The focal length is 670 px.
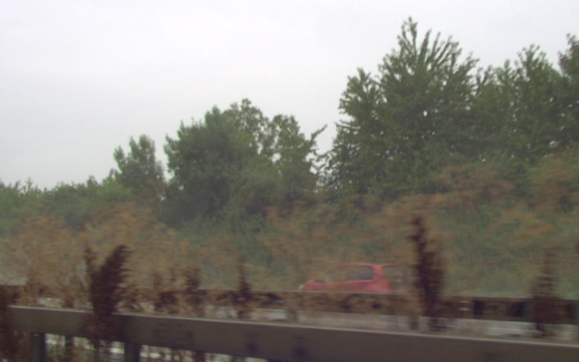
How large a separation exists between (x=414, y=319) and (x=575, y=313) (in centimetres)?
110

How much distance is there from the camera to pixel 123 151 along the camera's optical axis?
53.6 metres

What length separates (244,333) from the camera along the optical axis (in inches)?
235

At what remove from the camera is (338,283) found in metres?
4.93

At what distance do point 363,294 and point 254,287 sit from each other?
0.94m

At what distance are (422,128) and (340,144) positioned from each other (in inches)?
253

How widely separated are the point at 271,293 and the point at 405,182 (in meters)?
28.4

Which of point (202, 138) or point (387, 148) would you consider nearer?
point (387, 148)

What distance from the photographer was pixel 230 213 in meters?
41.1

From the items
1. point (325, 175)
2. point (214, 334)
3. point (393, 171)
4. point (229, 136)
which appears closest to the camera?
point (214, 334)

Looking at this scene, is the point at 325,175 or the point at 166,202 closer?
the point at 325,175

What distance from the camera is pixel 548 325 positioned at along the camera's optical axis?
383 cm

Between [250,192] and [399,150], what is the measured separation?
10.1 metres

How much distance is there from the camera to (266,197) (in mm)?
41870

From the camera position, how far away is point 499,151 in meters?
32.8

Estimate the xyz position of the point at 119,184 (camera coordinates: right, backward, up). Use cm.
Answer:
(-1599, -6380, -36)

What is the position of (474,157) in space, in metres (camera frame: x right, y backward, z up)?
(9.45, -34.61, 1.15)

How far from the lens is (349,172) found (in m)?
40.6

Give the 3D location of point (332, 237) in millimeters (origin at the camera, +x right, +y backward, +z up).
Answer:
(332, -5198, -425)

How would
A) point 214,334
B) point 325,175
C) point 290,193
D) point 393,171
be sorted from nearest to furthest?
point 214,334 → point 393,171 → point 290,193 → point 325,175

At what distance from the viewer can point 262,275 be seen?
565cm

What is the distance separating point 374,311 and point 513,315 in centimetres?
104

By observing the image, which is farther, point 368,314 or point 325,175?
point 325,175
